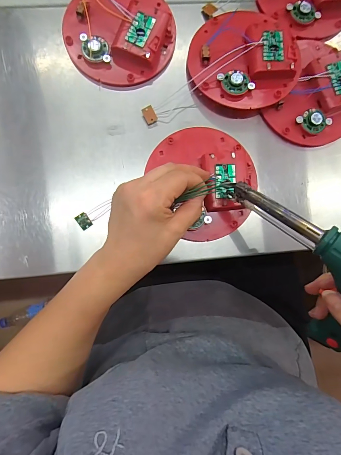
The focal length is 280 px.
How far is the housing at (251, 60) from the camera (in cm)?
30.8
